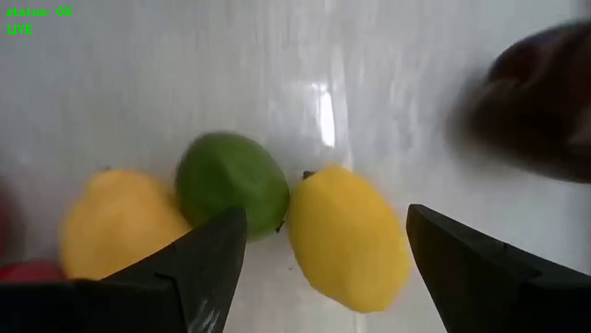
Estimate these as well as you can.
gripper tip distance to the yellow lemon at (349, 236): 0.023m
